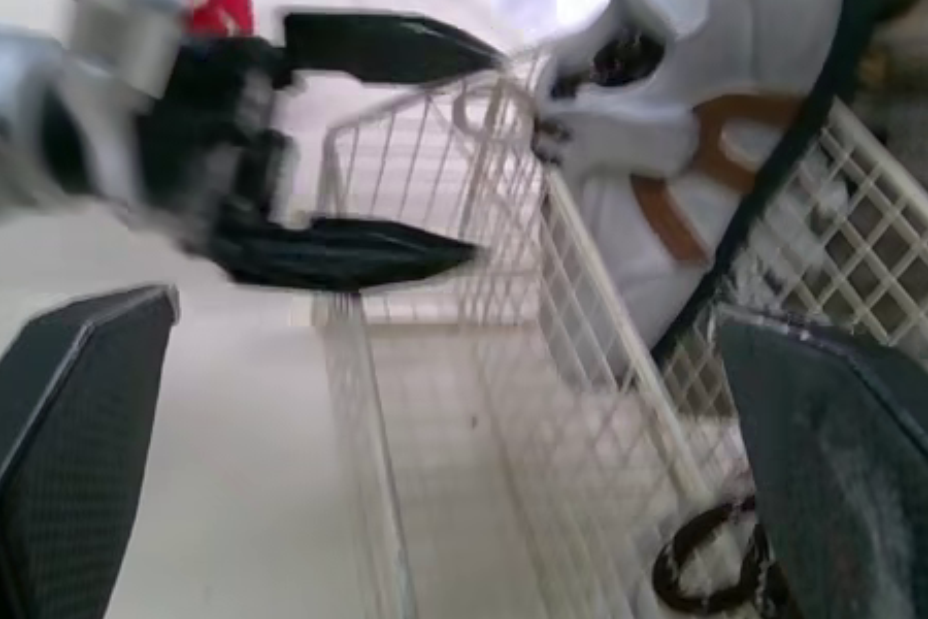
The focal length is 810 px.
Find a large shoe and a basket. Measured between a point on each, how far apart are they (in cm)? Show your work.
Large shoe: at (691, 95), depth ~ 22.6 cm
Basket: at (526, 477), depth ~ 31.8 cm
Gap in the image plane ~ 13.2 cm
Depth gap = 31.8 - 22.6 = 9.2 cm
Total distance = sqrt(gap in the image plane**2 + depth gap**2) = sqrt(13.2**2 + 9.2**2) = 16.1 cm
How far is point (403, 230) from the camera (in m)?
0.245
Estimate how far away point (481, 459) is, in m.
0.324
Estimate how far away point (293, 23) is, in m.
0.269
